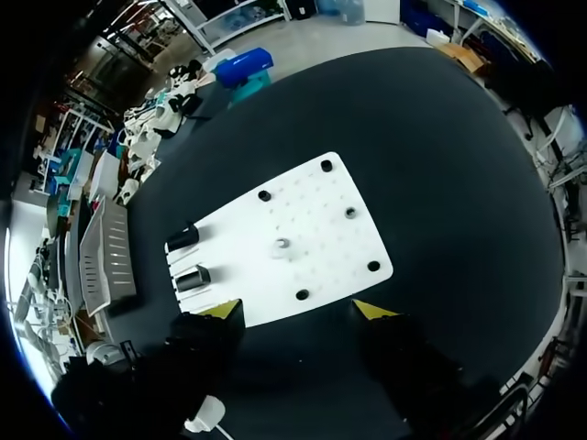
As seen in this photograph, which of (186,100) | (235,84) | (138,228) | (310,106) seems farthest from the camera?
(235,84)

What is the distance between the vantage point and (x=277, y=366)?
20.8 centimetres

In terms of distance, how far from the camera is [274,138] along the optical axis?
9.83 inches

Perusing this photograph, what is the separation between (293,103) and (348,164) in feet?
0.460

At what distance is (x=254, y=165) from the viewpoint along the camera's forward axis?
25.1 cm

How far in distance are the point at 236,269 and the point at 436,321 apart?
0.838 feet

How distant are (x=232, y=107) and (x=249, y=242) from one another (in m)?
0.251

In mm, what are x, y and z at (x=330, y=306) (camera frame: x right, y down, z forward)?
(37, 86, 203)

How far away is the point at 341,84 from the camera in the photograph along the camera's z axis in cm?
23.7

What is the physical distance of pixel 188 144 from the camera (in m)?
0.303

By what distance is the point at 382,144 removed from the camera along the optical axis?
0.689 feet

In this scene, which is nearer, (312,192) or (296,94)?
(312,192)

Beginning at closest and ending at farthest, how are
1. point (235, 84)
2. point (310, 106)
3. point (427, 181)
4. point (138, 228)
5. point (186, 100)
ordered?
point (427, 181)
point (310, 106)
point (138, 228)
point (186, 100)
point (235, 84)

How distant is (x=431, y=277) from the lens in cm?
17.7

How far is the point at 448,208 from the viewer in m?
0.180

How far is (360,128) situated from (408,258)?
0.173m

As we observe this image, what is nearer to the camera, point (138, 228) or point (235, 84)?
point (138, 228)

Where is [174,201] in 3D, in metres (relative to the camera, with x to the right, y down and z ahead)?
(-0.215, -0.051, 0.288)

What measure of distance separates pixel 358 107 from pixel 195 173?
0.274 m

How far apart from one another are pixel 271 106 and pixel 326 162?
15.0 centimetres

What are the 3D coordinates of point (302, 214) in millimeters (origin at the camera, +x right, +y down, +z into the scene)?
(5, -18, 217)

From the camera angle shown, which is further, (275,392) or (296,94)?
(296,94)

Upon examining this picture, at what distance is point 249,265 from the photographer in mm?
226
